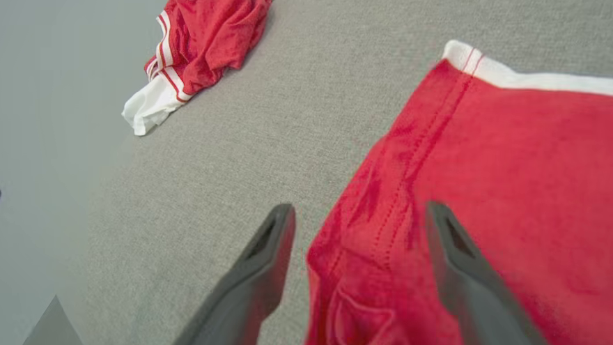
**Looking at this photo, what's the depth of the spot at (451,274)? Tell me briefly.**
The spot at (451,274) lies at roughly 3.1 inches from the camera.

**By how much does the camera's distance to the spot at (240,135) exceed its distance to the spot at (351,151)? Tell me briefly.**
The front-to-back separation from the spot at (351,151) back to the spot at (240,135) is 3.4 inches.

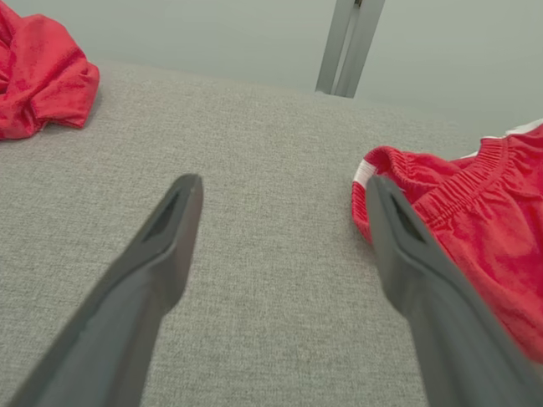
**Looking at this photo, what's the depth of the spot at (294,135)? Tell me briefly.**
The spot at (294,135) lies at roughly 13.9 inches from the camera.

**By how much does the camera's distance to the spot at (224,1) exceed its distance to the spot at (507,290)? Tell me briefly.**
The front-to-back separation from the spot at (507,290) back to the spot at (224,1) is 18.9 inches.

